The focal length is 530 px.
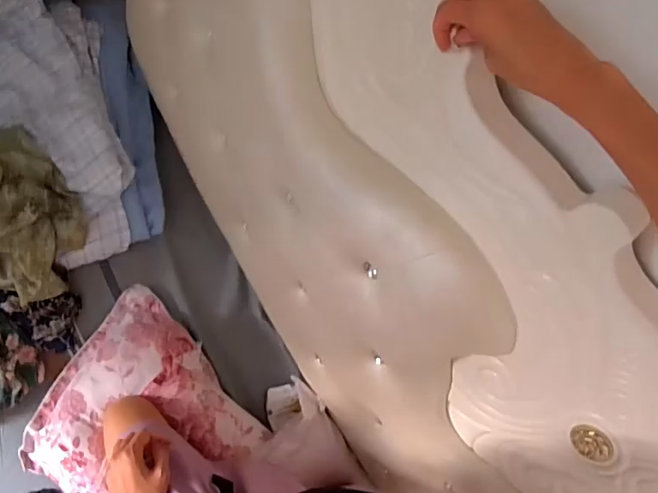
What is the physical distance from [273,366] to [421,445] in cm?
31.0

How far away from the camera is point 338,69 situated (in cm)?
53.5

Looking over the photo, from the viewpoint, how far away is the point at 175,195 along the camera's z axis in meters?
0.904

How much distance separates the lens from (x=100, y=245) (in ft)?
2.631

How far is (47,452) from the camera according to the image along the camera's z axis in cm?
70.6

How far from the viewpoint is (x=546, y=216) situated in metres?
0.418

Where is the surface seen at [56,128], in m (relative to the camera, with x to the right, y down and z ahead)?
(-0.425, -0.194, 0.726)

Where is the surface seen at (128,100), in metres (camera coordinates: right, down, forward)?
(-0.340, -0.251, 0.818)

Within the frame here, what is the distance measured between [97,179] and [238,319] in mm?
347

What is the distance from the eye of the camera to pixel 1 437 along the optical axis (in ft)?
2.427

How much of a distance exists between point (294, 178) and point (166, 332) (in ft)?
1.169

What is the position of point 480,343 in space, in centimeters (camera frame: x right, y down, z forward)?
(16.7, 10.6, 55.7)

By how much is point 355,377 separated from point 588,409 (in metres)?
0.361

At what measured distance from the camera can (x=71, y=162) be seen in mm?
727

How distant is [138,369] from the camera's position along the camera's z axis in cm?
75.6

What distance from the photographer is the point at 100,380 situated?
750 millimetres

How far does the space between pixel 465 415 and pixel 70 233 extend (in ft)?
2.191
